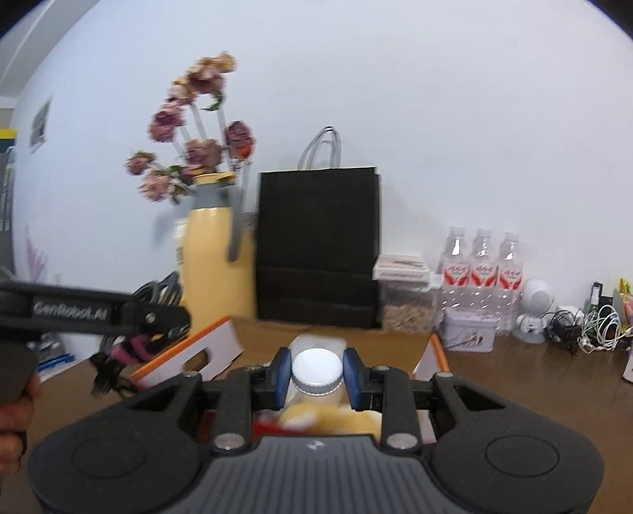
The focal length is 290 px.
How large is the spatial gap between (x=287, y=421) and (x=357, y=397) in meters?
0.18

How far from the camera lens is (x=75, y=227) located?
984 millimetres

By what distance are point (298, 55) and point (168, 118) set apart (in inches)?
15.16

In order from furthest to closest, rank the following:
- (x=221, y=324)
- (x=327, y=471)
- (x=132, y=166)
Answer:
1. (x=132, y=166)
2. (x=221, y=324)
3. (x=327, y=471)

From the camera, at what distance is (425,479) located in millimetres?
44

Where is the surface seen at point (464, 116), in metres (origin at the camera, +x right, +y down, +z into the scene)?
(0.328, -0.376, 0.515)

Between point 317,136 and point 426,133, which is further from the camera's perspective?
point 317,136

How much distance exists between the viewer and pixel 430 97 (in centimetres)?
52.8

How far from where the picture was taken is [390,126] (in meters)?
0.57

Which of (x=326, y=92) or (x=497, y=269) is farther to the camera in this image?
(x=326, y=92)

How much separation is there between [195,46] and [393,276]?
935 millimetres

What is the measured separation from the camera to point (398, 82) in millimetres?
540

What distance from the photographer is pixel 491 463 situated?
0.04 metres

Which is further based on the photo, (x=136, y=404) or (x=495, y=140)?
(x=495, y=140)

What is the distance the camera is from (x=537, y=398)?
31.6 centimetres

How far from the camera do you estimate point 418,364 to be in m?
0.41

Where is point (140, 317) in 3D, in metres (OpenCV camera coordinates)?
(-0.085, 0.016, 0.124)

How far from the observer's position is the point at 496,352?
18.71 inches

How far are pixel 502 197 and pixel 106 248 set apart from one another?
129.0 cm

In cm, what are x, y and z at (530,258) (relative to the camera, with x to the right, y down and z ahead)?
(48.2, -6.0, 53.5)

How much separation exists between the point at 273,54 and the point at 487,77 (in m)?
0.55

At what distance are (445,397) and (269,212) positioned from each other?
560mm

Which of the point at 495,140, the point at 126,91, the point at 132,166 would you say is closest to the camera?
the point at 495,140
